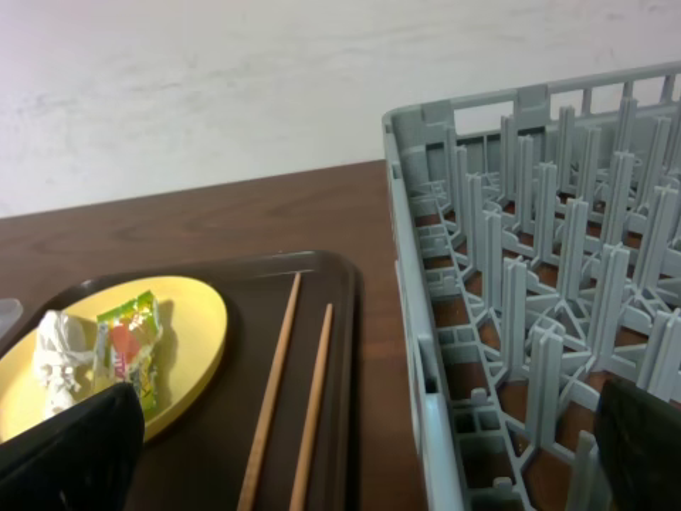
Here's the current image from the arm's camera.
TCP correction for the chopstick near (254, 466) - left: 6.1 cm, down: 15.1 cm
end effector lateral offset to the plate near (9, 402) - left: 25.8 cm
the plate near (9, 402) observed depth - 33.5 cm
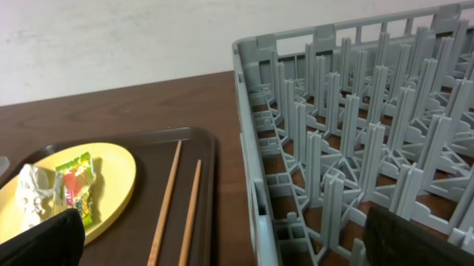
TCP correction for the chopstick near (156, 242) - left: 6.0 cm, down: 14.6 cm
the chopstick near (156, 242) observed depth - 27.8 cm
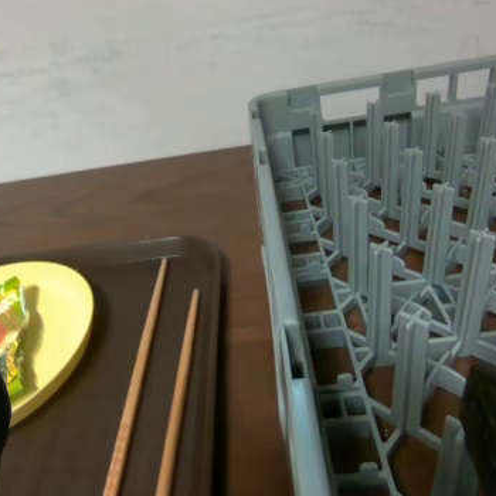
TCP correction for the chopstick near (126, 423) - left: 6.1 cm, down: 14.7 cm
the chopstick near (126, 423) observed depth - 27.9 cm
